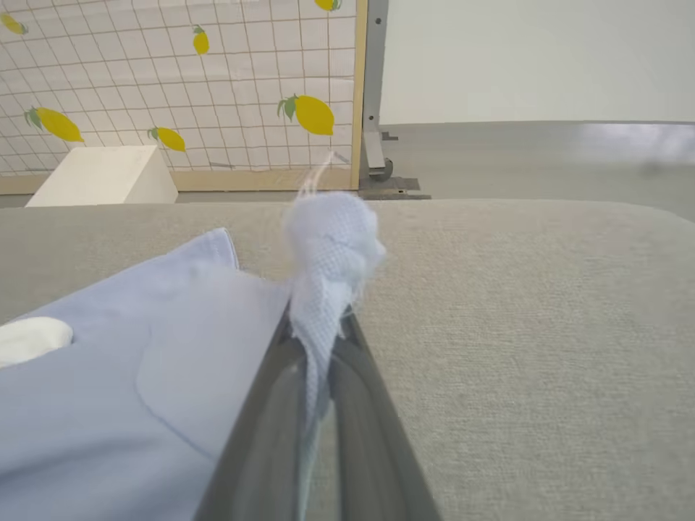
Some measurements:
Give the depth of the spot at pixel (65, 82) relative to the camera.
67.0 cm
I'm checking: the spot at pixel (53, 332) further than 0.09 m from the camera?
yes
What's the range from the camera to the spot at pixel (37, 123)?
73.5 cm
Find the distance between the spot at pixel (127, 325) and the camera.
22.9 cm
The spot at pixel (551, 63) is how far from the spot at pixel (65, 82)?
108.9 cm
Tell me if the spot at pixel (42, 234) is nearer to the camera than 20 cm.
no
